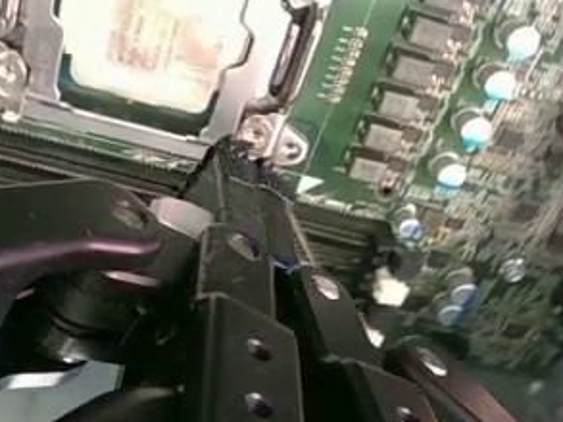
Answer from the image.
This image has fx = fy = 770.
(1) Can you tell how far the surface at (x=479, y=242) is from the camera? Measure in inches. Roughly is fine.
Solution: 10 inches
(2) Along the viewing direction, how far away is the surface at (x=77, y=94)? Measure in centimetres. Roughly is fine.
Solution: 21 centimetres
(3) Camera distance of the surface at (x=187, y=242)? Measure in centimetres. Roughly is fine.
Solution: 12 centimetres
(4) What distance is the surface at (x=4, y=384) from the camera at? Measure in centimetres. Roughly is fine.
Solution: 10 centimetres
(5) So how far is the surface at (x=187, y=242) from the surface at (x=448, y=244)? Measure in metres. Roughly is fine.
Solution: 0.14 metres
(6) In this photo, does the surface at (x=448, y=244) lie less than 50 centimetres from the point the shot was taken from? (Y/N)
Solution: Y
